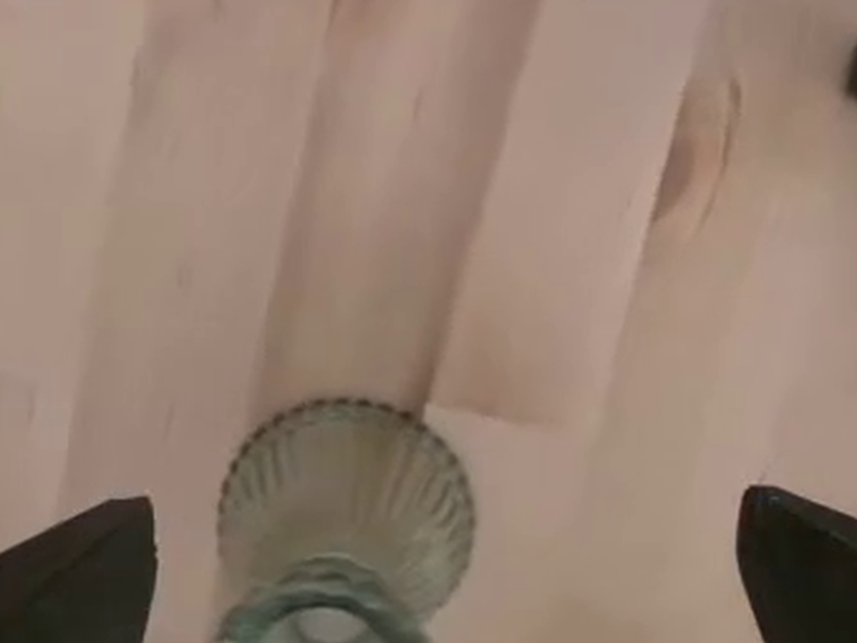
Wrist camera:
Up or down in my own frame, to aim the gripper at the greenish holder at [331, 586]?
It's down.

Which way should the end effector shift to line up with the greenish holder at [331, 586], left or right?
That's left.

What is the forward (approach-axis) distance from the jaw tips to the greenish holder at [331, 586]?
0.8 inches more.

